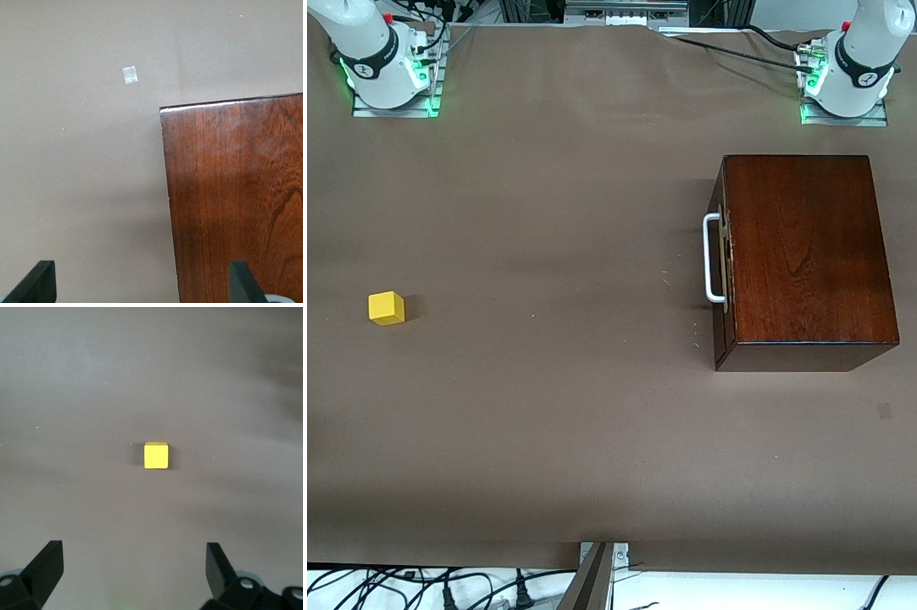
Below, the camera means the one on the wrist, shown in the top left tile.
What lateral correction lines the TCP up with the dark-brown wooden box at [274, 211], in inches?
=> right: 5.9 inches
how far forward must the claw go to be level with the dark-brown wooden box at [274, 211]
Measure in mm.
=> 200 millimeters
